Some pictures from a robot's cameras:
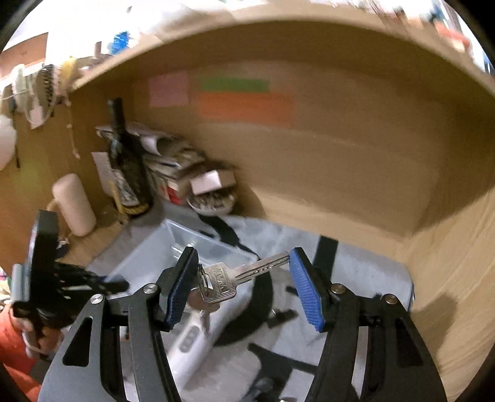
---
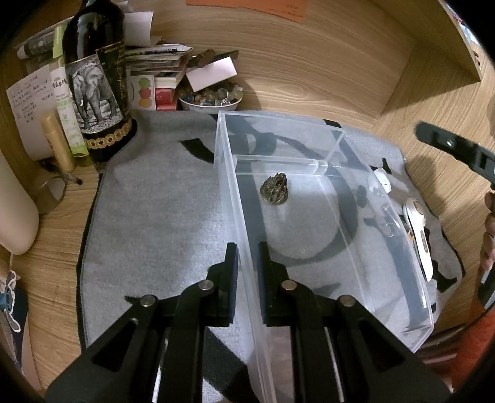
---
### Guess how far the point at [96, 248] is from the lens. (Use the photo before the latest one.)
Around 333 millimeters.

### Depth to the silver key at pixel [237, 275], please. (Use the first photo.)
Around 113 millimeters.

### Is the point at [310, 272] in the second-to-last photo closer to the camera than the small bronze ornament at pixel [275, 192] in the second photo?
Yep.

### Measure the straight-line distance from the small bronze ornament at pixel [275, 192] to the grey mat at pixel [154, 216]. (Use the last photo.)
Around 129 millimeters.

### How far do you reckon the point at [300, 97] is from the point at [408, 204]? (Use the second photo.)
Around 316 millimeters.

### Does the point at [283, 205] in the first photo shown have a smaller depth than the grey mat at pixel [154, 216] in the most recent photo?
Nope.

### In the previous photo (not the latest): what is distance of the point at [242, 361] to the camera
Around 186 millimeters.

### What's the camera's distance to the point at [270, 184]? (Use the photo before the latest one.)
Around 405 millimeters.

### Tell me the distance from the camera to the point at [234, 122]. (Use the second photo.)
Around 180 millimeters.

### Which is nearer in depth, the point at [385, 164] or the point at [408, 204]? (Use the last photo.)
The point at [408, 204].

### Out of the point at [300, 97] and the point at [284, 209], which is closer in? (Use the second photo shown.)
The point at [284, 209].

